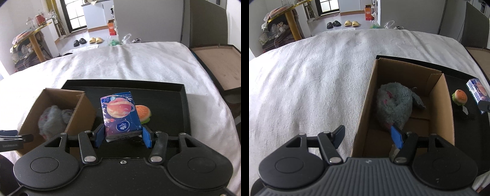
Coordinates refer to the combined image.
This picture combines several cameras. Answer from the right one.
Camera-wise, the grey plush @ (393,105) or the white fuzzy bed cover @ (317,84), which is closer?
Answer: the grey plush
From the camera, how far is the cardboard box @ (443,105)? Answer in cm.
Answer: 17.3 cm
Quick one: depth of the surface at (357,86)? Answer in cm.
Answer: 29.7 cm
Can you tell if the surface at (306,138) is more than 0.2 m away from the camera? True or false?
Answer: false
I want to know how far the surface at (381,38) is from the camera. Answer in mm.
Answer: 443 mm
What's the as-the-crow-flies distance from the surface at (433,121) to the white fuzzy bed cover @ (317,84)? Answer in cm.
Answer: 32.5 cm
